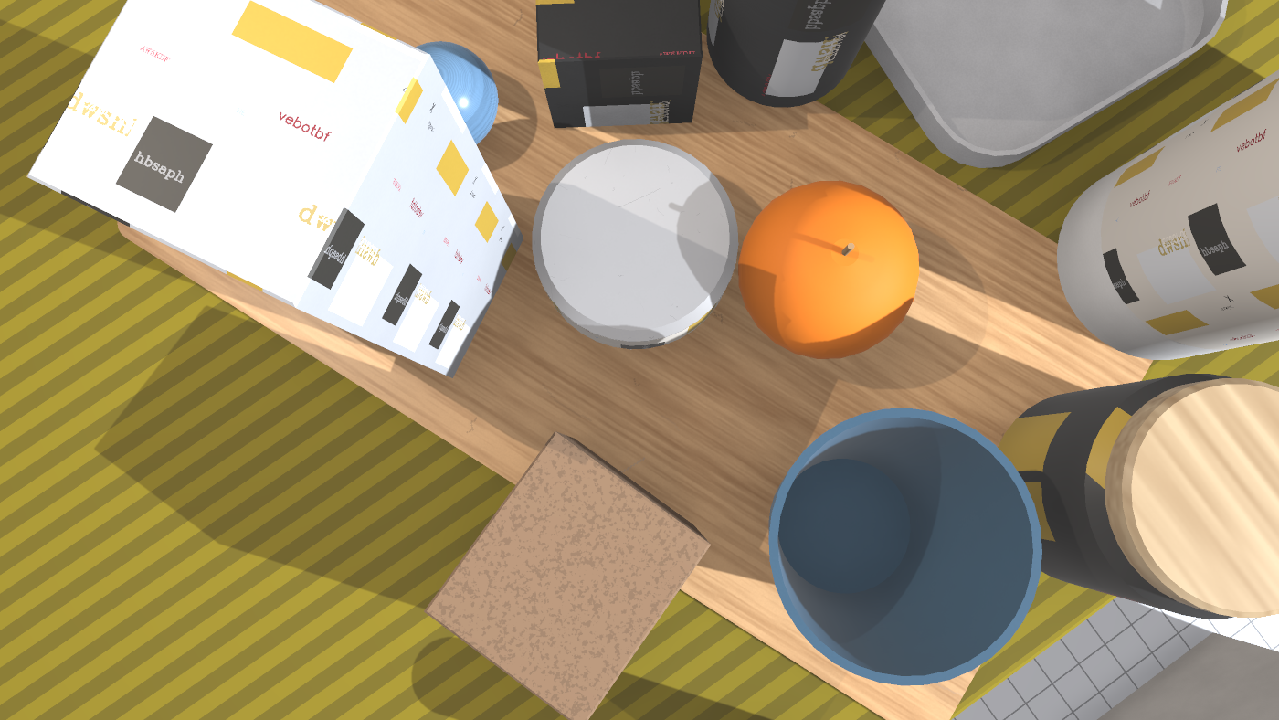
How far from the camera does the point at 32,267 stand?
418 mm

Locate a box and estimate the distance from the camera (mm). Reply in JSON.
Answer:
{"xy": [293, 165], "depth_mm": 225}

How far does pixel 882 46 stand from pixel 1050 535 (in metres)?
0.22

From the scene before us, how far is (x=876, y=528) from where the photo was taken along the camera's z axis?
0.40 meters

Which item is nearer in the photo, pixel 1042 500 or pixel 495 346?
pixel 1042 500

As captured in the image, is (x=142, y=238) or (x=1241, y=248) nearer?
(x=1241, y=248)

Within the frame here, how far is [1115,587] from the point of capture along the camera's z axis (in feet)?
1.07

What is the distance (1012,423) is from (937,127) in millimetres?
133

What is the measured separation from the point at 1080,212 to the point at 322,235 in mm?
322

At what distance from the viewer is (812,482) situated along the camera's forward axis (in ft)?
1.32

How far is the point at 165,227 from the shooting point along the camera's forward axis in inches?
8.78

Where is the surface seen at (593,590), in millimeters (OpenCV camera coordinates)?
(-15, 75, 305)

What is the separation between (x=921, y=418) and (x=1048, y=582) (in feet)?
0.48

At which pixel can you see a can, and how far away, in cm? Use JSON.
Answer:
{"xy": [635, 243], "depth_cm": 38.1}

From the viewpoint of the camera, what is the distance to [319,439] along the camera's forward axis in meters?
0.41

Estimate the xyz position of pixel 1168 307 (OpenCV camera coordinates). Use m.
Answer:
(0.198, -0.020, 0.350)

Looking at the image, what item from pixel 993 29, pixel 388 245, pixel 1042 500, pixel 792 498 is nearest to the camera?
pixel 388 245

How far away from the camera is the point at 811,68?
1.236 ft

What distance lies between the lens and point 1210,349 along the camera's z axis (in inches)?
14.70
